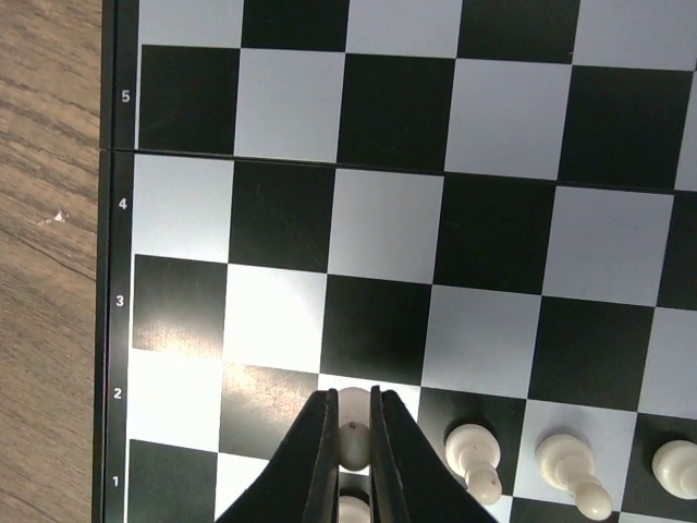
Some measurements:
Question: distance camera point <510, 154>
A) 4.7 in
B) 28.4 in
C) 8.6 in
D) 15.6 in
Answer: A) 4.7 in

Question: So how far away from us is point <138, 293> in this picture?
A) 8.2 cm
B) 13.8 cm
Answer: B) 13.8 cm

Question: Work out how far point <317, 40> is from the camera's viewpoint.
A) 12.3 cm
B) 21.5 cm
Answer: A) 12.3 cm

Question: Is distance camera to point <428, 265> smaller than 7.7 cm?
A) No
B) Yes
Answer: A) No

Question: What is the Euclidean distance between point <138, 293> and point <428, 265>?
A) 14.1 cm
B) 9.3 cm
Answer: B) 9.3 cm

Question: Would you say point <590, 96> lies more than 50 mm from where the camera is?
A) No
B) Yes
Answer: B) Yes

